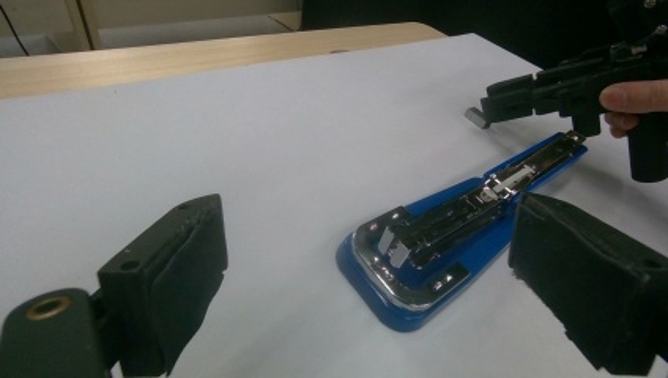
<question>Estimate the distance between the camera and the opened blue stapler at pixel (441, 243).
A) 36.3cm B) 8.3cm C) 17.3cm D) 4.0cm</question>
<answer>C) 17.3cm</answer>
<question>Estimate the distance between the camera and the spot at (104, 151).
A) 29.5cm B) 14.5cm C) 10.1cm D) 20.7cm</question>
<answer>D) 20.7cm</answer>
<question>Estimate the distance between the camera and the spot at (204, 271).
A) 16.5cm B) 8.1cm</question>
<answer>B) 8.1cm</answer>
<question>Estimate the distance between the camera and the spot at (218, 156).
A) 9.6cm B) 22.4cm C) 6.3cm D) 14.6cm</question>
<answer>B) 22.4cm</answer>
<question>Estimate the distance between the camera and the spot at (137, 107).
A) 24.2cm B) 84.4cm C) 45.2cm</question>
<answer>A) 24.2cm</answer>
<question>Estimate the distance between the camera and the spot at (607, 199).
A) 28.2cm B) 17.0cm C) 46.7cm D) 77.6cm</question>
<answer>A) 28.2cm</answer>
